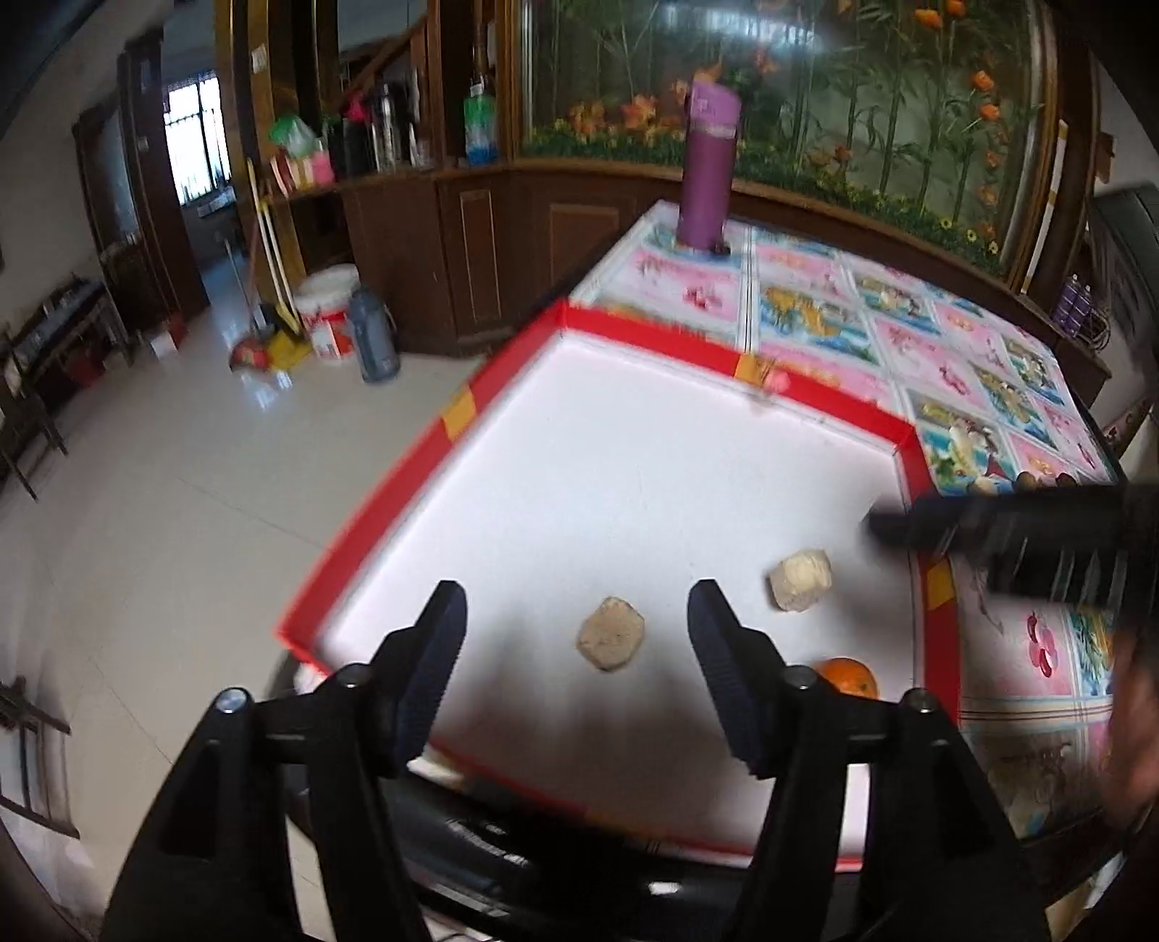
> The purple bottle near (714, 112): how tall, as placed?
18.0 cm
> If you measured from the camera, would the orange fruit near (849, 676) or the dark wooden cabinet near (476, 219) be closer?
the orange fruit
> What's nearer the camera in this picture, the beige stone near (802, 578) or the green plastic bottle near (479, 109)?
the beige stone
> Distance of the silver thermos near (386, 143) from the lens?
117.5 cm
